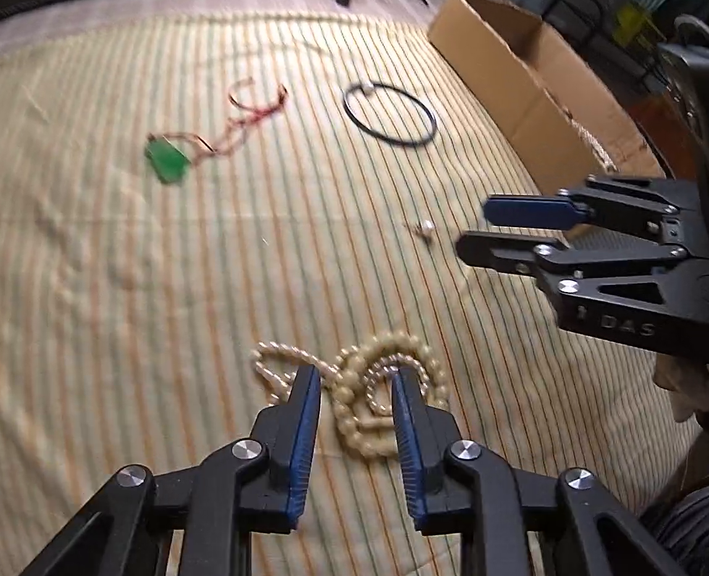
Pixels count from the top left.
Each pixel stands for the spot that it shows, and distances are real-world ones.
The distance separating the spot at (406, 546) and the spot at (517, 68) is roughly 32.7 cm.
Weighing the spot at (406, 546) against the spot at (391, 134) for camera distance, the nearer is the spot at (406, 546).
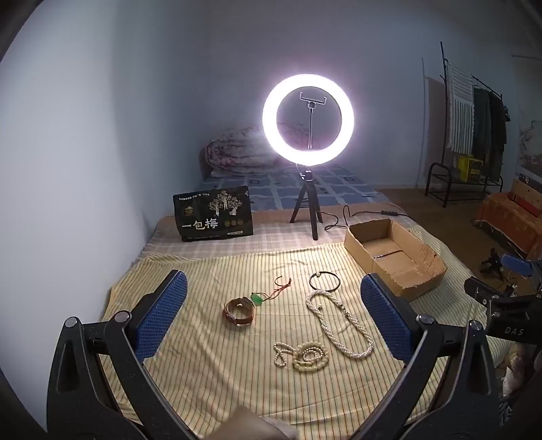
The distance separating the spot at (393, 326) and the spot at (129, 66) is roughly 78.9 cm.
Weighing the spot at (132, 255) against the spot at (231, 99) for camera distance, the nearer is the spot at (132, 255).
